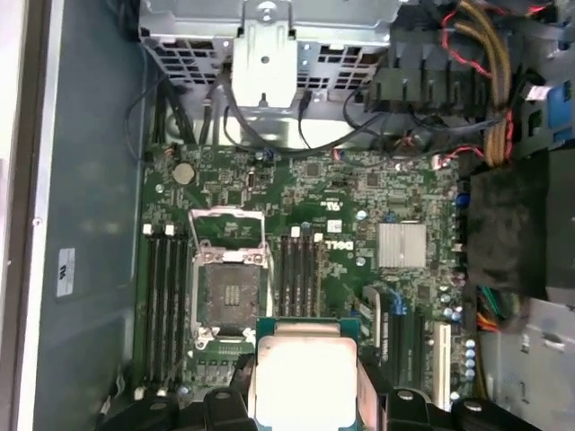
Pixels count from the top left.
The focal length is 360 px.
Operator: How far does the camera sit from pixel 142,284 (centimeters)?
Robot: ~34 centimeters.
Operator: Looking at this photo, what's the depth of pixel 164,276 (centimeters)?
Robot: ~34 centimeters.
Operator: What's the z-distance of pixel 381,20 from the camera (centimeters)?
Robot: ~27 centimeters.
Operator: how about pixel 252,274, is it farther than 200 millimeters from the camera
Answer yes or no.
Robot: Yes.
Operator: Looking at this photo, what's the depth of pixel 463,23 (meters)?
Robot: ~0.26 meters.
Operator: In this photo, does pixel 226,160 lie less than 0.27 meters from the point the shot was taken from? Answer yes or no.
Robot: No.
